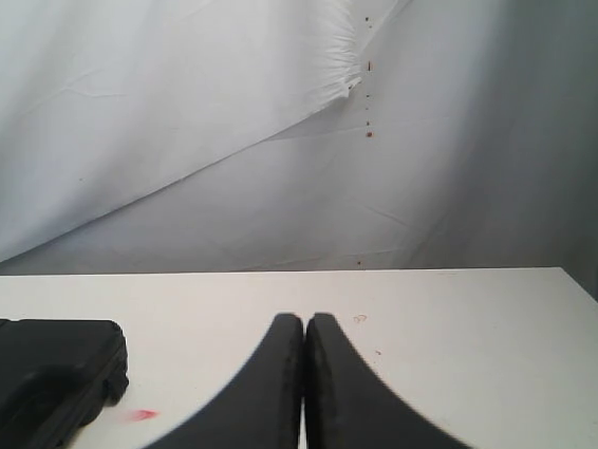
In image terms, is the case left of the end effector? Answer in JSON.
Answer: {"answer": true}
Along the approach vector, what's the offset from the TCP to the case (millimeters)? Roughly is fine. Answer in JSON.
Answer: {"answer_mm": 245}
